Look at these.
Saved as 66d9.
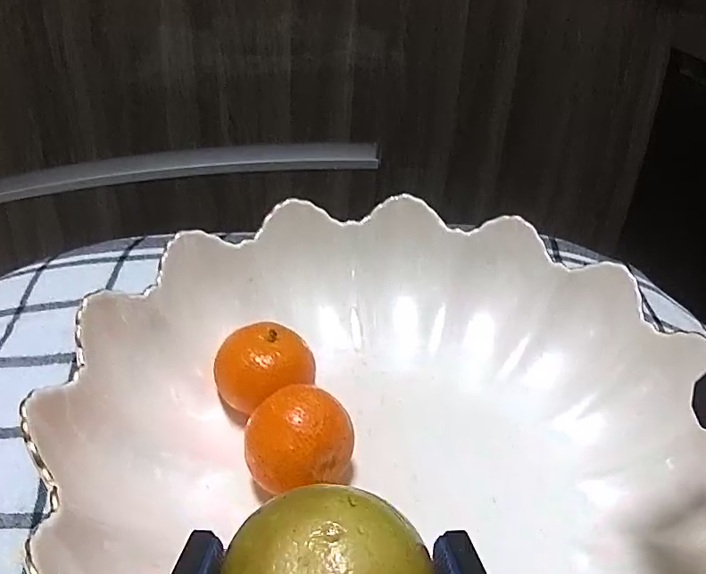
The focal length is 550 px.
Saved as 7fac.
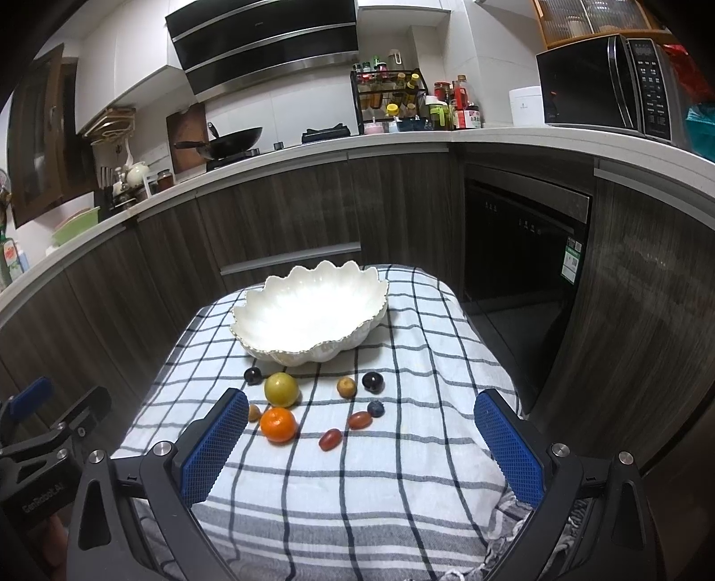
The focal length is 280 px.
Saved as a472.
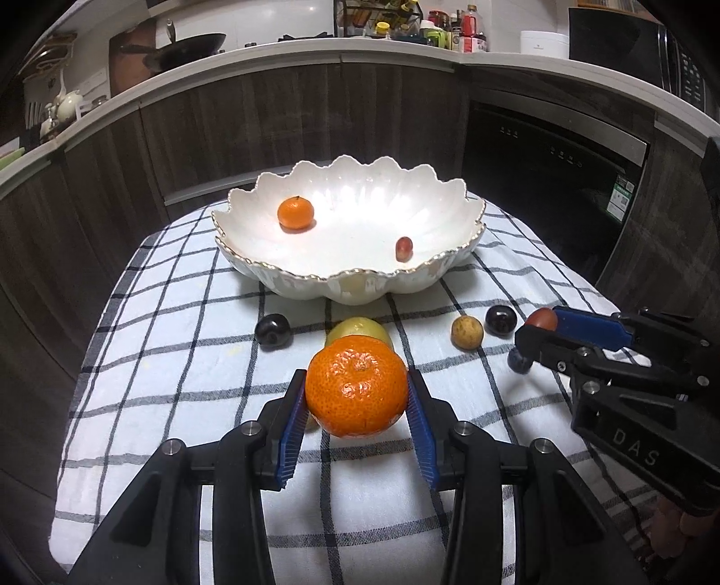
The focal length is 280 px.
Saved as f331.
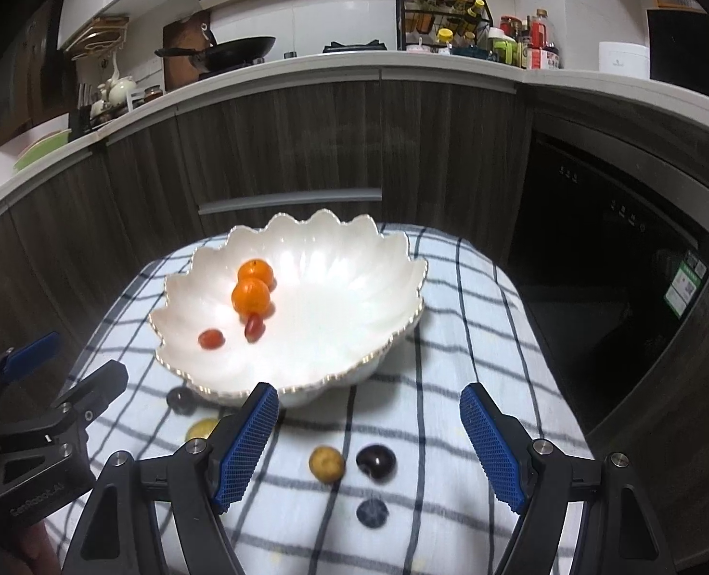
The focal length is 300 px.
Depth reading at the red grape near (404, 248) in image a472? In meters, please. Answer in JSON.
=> {"estimate_m": 0.274}
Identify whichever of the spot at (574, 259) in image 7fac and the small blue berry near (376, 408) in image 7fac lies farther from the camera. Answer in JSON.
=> {"estimate": "spot at (574, 259) in image 7fac"}
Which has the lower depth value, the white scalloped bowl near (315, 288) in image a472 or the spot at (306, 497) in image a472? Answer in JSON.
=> {"estimate": "spot at (306, 497) in image a472"}
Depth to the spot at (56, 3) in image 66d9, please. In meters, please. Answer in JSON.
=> {"estimate_m": 0.534}
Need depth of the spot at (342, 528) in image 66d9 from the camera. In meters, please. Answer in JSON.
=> {"estimate_m": 0.094}
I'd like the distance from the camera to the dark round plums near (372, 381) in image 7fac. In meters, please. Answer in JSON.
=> {"estimate_m": 0.350}
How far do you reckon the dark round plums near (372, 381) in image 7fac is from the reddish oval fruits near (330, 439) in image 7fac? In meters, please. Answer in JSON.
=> {"estimate_m": 0.096}
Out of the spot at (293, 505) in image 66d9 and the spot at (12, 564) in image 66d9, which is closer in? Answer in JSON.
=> {"estimate": "spot at (293, 505) in image 66d9"}
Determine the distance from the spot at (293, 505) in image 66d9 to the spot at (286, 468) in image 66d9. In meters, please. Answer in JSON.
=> {"estimate_m": 0.095}
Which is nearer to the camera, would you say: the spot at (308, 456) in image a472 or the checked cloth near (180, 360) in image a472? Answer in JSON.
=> {"estimate": "spot at (308, 456) in image a472"}
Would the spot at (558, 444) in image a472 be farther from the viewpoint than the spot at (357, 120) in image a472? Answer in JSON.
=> {"estimate": false}
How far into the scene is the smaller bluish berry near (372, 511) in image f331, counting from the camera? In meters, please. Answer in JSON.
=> {"estimate_m": 0.153}
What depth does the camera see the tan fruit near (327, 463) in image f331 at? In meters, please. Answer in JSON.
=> {"estimate_m": 0.179}
